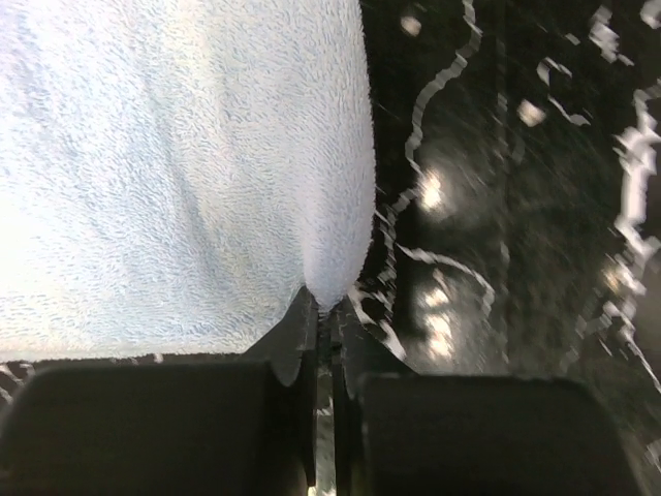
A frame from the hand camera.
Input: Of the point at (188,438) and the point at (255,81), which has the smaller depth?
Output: the point at (188,438)
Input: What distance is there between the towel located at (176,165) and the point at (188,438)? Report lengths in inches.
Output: 4.4 inches
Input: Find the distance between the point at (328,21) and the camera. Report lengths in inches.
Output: 4.8 inches
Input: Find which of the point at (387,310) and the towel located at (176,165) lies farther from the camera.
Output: the point at (387,310)
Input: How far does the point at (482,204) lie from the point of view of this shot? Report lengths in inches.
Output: 5.5 inches
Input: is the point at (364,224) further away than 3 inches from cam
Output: yes
